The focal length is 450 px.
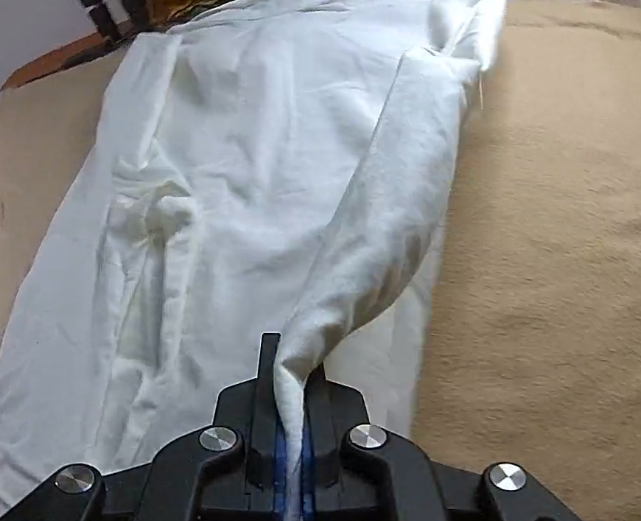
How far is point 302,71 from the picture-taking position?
29.6cm

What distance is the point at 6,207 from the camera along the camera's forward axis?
33.7cm

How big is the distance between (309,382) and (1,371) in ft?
0.813

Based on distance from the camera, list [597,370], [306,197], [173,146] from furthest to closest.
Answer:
[173,146] > [306,197] > [597,370]

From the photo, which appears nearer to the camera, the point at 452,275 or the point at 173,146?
the point at 452,275

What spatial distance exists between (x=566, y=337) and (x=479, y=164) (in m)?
0.110

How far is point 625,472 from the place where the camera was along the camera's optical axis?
14.6cm

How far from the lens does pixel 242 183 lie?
0.262 metres

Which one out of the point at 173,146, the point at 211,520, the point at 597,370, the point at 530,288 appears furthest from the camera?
the point at 173,146

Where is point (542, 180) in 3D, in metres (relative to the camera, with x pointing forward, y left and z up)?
(0.231, -0.126, 0.043)

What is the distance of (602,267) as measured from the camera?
7.79 inches

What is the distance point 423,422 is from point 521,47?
0.877 feet

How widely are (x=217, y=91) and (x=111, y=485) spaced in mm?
295

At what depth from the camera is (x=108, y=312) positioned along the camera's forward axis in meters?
0.239

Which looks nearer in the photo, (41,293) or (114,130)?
(41,293)

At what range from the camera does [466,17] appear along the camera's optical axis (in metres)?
0.293

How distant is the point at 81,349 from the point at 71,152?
20.8 cm

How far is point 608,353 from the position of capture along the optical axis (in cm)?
17.7

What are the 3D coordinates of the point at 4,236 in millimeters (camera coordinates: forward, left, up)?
(317, 268, 17)

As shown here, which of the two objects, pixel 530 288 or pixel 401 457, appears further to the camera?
pixel 530 288

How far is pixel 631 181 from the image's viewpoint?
215 mm

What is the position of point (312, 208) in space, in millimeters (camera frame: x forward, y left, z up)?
(244, 4, 28)

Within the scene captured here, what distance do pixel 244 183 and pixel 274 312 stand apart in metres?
0.087
